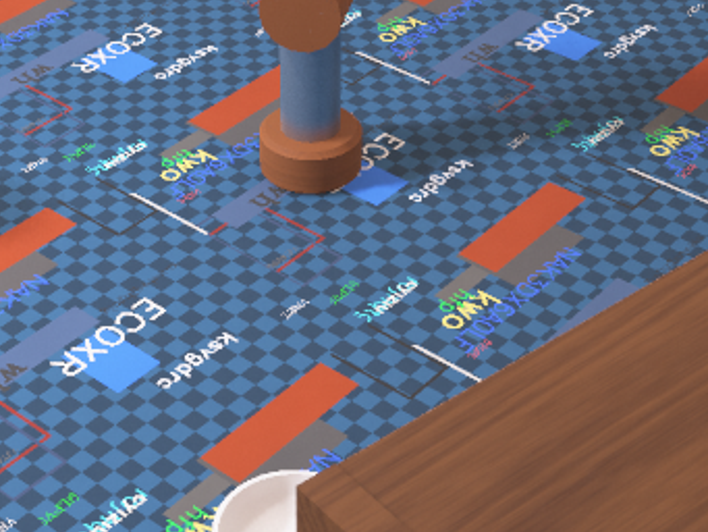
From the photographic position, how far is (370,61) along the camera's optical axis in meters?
1.21

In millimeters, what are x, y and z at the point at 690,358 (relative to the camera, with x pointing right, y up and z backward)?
(90, -25, -424)

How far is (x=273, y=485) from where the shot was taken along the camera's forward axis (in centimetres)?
83.5

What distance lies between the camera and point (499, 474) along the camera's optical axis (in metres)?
0.39

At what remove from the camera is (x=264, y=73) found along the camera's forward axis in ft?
3.92

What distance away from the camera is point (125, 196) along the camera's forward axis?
3.511 ft

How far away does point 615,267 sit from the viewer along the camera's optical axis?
1.02m

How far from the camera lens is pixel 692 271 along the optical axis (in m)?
0.45

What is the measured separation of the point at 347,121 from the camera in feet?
3.55

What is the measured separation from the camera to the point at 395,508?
380mm
